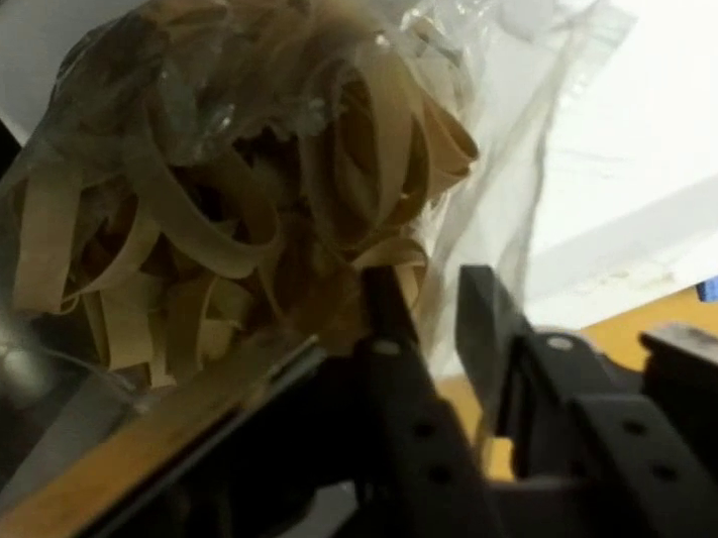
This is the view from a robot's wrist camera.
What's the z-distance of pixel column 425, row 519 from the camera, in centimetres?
The camera is 8.6 centimetres from pixel column 425, row 519.
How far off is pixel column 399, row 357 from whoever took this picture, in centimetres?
It's roughly 12.7 centimetres from the lens.
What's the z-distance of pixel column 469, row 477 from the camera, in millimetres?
About 94 millimetres from the camera.
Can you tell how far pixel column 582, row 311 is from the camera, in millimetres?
It's about 373 millimetres away.
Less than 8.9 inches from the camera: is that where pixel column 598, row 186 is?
no
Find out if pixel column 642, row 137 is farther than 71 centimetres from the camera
no
